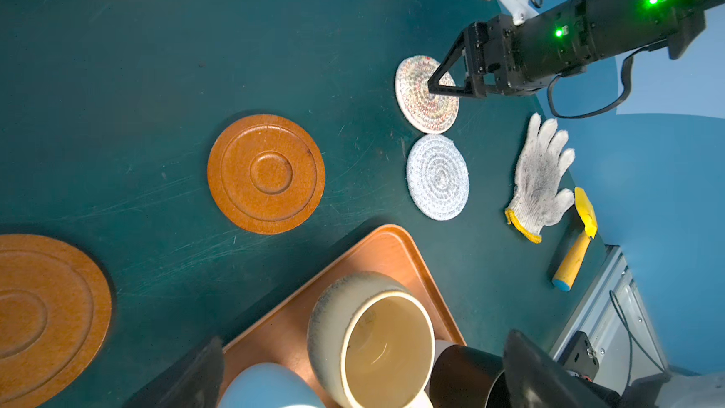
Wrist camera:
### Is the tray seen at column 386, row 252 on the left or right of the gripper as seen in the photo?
Right.

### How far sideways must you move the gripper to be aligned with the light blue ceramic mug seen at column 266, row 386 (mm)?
65 millimetres to the left.

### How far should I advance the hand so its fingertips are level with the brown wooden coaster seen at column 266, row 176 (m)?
0.184 metres.

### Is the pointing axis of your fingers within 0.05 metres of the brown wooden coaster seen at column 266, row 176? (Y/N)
N.

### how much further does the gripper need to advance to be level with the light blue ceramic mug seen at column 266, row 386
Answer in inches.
2.1 inches.

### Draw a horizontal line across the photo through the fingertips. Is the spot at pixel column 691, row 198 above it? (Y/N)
Y.

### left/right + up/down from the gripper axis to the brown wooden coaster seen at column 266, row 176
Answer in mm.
90 millimetres to the left; 31 millimetres down.

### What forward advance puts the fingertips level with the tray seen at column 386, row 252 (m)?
0.191 metres.

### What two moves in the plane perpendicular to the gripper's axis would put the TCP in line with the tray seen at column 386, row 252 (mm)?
30 millimetres to the right; 126 millimetres down.

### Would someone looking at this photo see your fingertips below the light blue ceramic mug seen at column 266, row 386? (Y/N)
N.

